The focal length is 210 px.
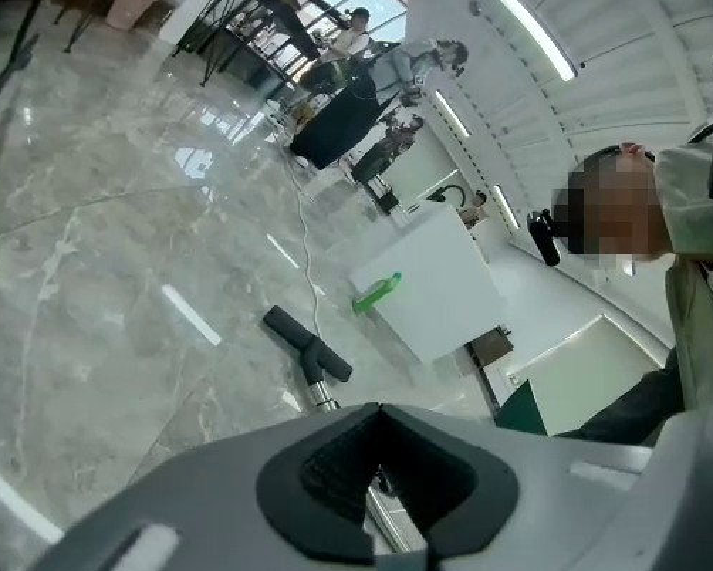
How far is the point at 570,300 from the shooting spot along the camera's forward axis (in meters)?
2.77

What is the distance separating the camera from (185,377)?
0.875 ft

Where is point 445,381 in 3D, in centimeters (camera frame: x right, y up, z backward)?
(60.2, -65.5, -129.6)

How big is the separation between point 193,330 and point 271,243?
0.39 meters

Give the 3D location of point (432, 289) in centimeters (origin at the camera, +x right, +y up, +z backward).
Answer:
(34.8, -1.4, -94.0)

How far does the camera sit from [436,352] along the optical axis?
1.09 metres

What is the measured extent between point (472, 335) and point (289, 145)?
6.215 feet

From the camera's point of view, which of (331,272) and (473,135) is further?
(473,135)

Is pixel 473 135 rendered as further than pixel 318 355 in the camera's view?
Yes

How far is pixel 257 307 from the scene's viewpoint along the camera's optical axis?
1.541 ft

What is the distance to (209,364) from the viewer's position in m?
0.31

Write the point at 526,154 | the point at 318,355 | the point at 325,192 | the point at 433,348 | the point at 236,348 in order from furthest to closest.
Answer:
the point at 526,154 > the point at 325,192 > the point at 433,348 > the point at 318,355 > the point at 236,348

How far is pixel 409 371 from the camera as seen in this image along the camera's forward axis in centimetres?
92.6

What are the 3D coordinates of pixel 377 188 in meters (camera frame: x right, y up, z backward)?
(0.527, 2.652, -5.555)

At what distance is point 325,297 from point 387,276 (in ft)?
1.09

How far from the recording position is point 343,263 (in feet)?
3.38

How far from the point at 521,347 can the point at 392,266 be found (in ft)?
11.67

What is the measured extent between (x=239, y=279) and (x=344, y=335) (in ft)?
1.19

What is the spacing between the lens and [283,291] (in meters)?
0.57

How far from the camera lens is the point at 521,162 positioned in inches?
118.75

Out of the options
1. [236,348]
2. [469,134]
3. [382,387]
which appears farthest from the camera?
[469,134]

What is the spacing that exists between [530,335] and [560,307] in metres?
0.80

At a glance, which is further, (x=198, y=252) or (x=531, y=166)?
(x=531, y=166)
